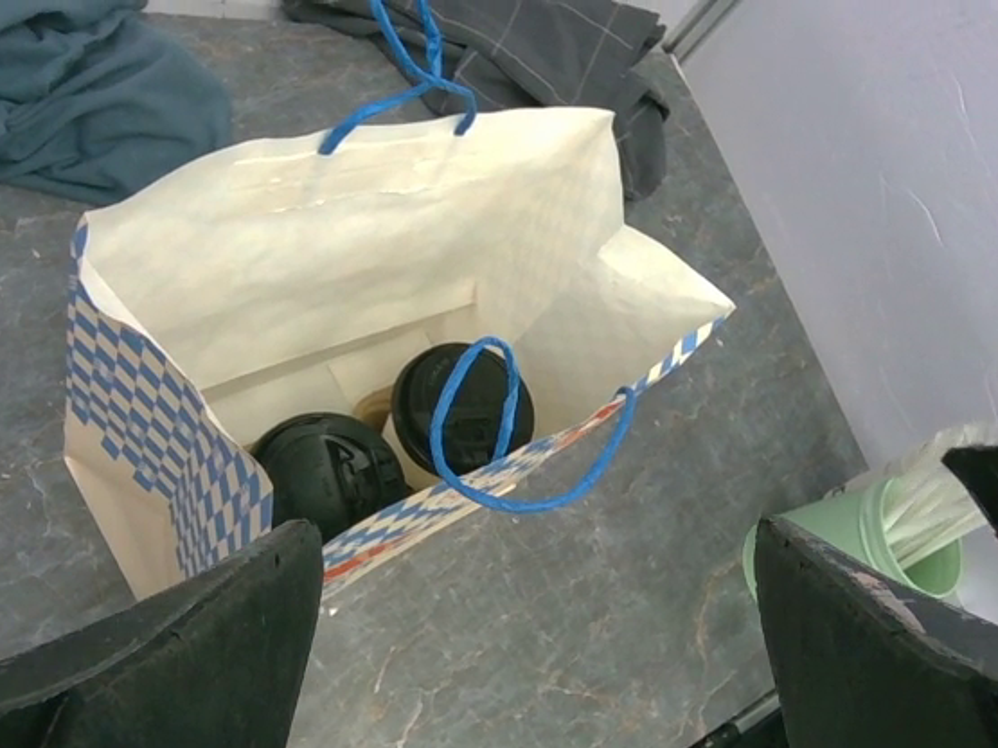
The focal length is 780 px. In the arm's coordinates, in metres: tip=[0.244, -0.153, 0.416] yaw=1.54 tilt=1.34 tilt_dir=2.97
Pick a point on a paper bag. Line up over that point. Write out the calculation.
Paper bag: pixel (292, 265)
Where the gripper would land: (215, 702)
Gap right in the image ≈ -0.018 m, after correcting for the viewing angle (in raw pixels, the point is right of the landing spot)
Gap up in the image ≈ 0.206 m
Image right, in the arm's axes = (cos(yaw), sin(yaw)) = (cos(1.54), sin(1.54)) = (0.031, 1.000)
Image up, in the arm's axes = (-sin(yaw), cos(yaw)) = (-1.000, 0.031)
Move = gap right * image right + gap up * image up = -0.018 * (0.031, 1.000) + 0.206 * (-1.000, 0.031) = (-0.207, -0.012) m
Goal = tip + move = (0.244, -0.153) + (-0.207, -0.012) = (0.037, -0.165) m
Distance to move = sqrt((-0.207)^2 + (-0.012)^2) = 0.207 m
Lined up already (within 0.02 m)? 0.207 >= 0.02, so no
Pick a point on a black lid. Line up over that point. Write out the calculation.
Black lid: pixel (472, 430)
Where the gripper would land: (215, 702)
Gap right in the image ≈ 0.102 m
Gap up in the image ≈ 0.147 m
Image right, in the arm's axes = (cos(yaw), sin(yaw)) = (cos(1.54), sin(1.54)) = (0.031, 1.000)
Image up, in the arm's axes = (-sin(yaw), cos(yaw)) = (-1.000, 0.031)
Move = gap right * image right + gap up * image up = 0.102 * (0.031, 1.000) + 0.147 * (-1.000, 0.031) = (-0.144, 0.107) m
Goal = tip + move = (0.244, -0.153) + (-0.144, 0.107) = (0.100, -0.046) m
Distance to move = sqrt((-0.144)^2 + 0.107^2) = 0.179 m
Lined up already (within 0.02 m)? 0.179 >= 0.02, so no
